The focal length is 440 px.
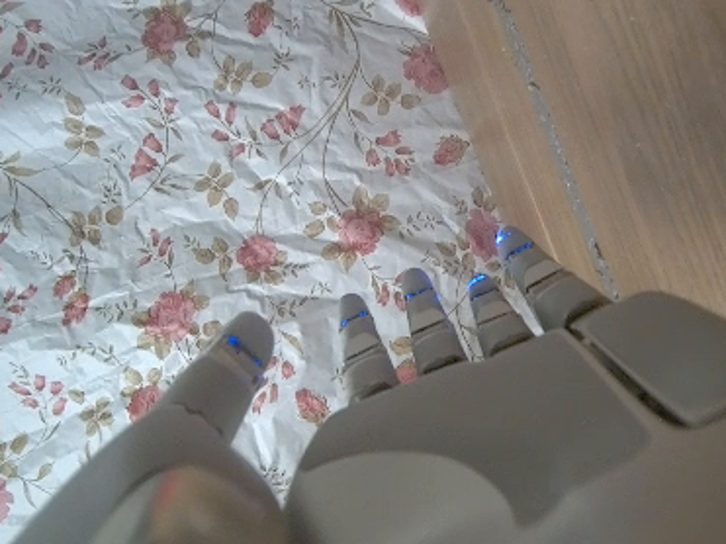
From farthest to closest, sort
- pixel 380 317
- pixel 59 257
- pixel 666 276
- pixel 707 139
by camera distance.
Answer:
1. pixel 59 257
2. pixel 380 317
3. pixel 666 276
4. pixel 707 139

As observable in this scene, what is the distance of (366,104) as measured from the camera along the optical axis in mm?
539

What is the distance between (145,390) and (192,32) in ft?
1.316

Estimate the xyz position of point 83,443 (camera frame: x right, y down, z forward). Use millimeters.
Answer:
(-322, 185, 582)

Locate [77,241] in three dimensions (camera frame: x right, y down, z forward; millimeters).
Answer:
(-333, -34, 584)

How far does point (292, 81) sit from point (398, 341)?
31.7 centimetres

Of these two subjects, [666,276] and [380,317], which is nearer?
[666,276]

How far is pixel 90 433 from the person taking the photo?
1.903ft

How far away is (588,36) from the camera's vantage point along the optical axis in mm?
192

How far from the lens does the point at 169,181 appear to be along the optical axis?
57.4cm

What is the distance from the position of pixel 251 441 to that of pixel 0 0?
0.576 m

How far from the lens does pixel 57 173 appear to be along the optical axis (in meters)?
0.598

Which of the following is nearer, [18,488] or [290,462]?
[290,462]

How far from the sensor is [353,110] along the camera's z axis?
540 mm

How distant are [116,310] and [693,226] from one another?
0.583 m

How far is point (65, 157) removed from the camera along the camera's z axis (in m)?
0.596

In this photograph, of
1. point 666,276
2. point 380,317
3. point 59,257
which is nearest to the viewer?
point 666,276

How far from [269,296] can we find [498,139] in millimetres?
310

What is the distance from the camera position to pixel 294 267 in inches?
21.41

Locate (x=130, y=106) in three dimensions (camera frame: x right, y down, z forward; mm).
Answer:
(-273, -184, 574)

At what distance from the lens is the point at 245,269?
551 millimetres

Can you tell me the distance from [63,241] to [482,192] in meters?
0.508

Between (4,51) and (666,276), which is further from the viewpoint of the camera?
(4,51)
